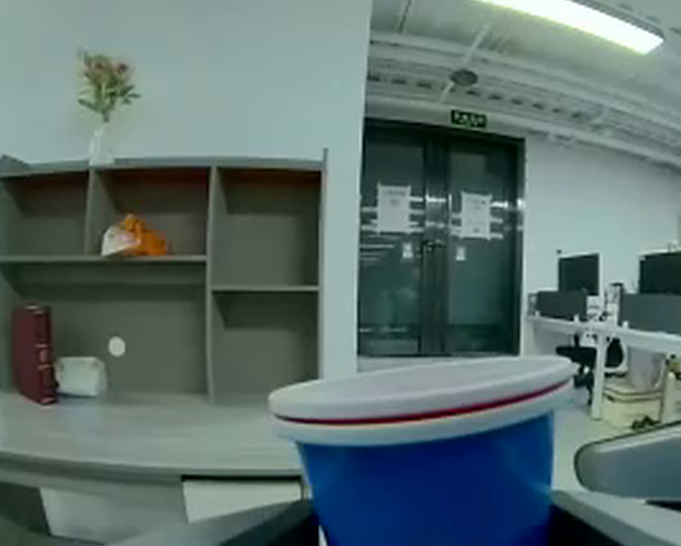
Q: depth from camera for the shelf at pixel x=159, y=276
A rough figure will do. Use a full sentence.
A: The shelf at pixel x=159, y=276 appears at a camera distance of 100 cm.
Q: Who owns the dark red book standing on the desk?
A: Can't tell from the photo
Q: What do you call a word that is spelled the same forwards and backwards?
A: It is called a palindrome.
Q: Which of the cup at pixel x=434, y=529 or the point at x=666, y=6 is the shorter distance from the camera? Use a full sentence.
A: Comparing the cup at pixel x=434, y=529 and the point at x=666, y=6, the smaller distance from the camera belongs to the cup at pixel x=434, y=529.
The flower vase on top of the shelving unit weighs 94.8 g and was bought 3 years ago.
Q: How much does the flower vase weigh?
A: 94.8 g
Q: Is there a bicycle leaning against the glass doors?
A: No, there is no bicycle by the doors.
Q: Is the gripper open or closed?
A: Open, around the cup
